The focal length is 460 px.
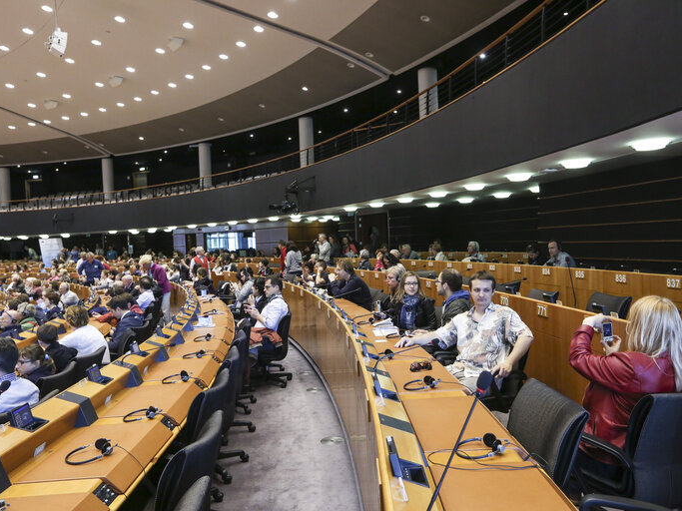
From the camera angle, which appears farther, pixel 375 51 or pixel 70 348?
pixel 375 51

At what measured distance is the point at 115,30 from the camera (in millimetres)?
11459

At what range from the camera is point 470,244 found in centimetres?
904

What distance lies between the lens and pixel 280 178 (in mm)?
15244

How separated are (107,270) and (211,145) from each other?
10928 mm

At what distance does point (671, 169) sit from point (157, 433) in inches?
313

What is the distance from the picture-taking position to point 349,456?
11.4ft

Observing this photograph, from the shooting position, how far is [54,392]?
2989mm

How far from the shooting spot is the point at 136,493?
279 centimetres

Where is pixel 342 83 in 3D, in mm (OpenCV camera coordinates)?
(60, -5117, 13609)

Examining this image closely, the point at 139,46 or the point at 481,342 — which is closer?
the point at 481,342

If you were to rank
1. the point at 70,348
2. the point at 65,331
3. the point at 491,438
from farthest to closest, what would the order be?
the point at 65,331 > the point at 70,348 > the point at 491,438

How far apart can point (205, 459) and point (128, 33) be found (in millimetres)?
12615

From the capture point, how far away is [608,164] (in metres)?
7.31

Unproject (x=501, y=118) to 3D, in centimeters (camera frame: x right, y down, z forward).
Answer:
(218, -186, 619)

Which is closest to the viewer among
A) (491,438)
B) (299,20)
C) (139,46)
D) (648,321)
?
(491,438)

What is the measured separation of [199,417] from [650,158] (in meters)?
7.44

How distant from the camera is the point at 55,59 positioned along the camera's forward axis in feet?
43.6

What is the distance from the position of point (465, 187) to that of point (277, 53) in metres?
6.73

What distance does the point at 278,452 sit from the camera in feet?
11.9

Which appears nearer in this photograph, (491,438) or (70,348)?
(491,438)

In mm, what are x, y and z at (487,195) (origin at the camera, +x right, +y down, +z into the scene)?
(3689, -1519, 11472)

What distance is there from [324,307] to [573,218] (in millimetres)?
6260
